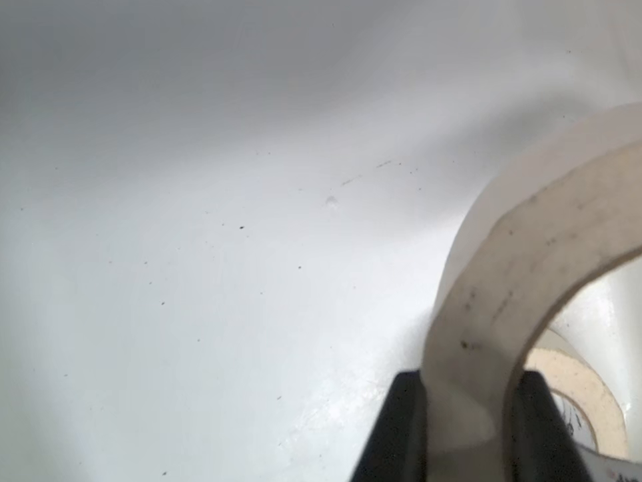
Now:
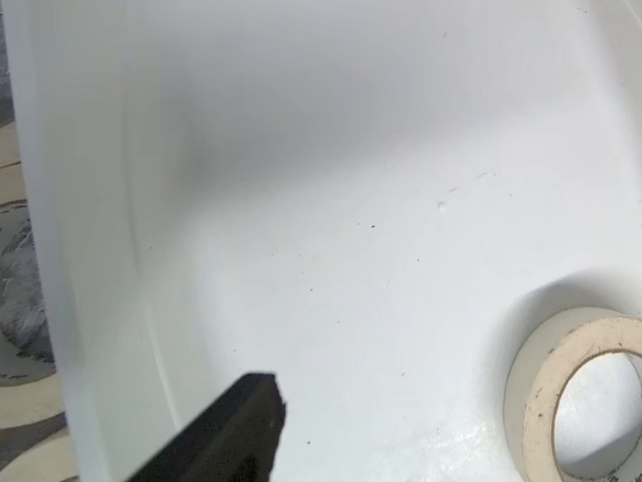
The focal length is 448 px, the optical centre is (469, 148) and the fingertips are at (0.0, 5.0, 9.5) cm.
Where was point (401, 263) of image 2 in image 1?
[276, 270]
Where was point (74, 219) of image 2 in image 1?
out of view
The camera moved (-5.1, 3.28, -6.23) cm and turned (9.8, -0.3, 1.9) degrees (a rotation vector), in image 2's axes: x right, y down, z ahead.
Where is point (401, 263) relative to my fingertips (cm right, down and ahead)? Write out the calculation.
Match in image 1: (276, 270)
Lens distortion: small
Without the rotation = (276, 270) rotated by (-9.8, 0.3, -1.9) degrees = (272, 364)
Disparity in x = 272 - 401 = -129 px
Pixels from centre = 272 - 469 = -197 px
Depth = (focal length · move right - pixels from centre · move ahead) / disparity = (448 · (-5.1) - (-197) · (-6.23)) / (-129) = (-2284.8 - 1227.31) / (-129) = -3512.11 / (-129) = 27.2 cm
Right of the camera ≈ -4.1 cm
Down from the camera ≈ 6.6 cm
From the fingertips = (right, down, depth) - fingertips = (-4.1, 6.6, 27.2) - (0.0, 5.0, 9.5) = (-4.1, 1.6, 17.7) cm
Would the fingertips close on that exact spot? no
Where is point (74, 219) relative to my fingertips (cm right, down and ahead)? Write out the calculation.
Match in image 1: out of view, so can't triangulate
Depth by eye ≈ 17.9 cm
Right of the camera = (x - centre x) · depth / focal length = (74 - 469) · 17.9 / 448 = -15.8 cm
Down from the camera = (y - centre y) · depth / focal length = (219 - 148) · 17.9 / 448 = 2.8 cm
From the fingertips = (right, down, depth) - fingertips = (-15.8, 2.8, 17.9) - (0.0, 5.0, 9.5) = (-15.8, -2.2, 8.4) cm
Would the fingertips close on that exact spot? no
